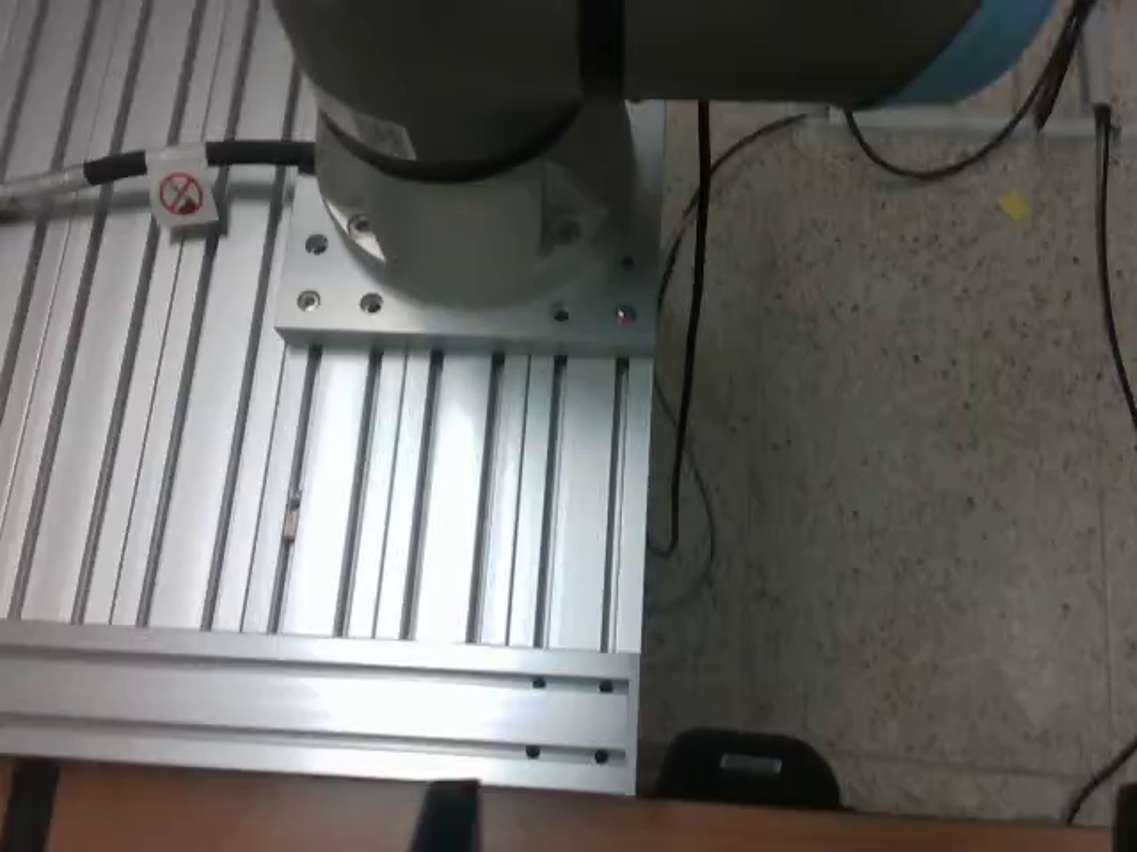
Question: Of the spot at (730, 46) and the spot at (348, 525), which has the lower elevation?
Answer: the spot at (348, 525)

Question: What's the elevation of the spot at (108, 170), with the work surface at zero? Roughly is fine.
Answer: about 2 cm

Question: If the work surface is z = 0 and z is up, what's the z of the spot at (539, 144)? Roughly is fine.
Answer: about 12 cm

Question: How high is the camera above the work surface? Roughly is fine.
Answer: about 46 cm

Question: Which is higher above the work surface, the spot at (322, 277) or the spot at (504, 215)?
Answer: the spot at (504, 215)

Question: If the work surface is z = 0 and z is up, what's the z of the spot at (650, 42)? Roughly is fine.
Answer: about 19 cm

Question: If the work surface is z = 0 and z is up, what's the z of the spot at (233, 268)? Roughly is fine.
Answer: about 0 cm

